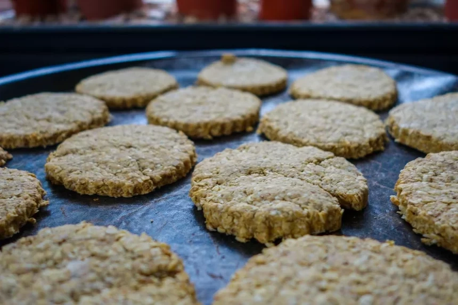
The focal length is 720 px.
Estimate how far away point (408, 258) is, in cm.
24.7
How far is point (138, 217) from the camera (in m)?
0.284
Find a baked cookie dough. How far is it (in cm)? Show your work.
Position in the image: (276, 191)
Edge pixels: (189, 192), (367, 189)
Size in the image = sqrt((367 - 189)^2 + (192 - 189)^2) = 178 px
Physical size ≈ 7.0 cm
Depth = focal length * physical size / size in the image = 720 * 7.0 / 178 = 28.3 cm
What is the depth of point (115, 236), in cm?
25.9
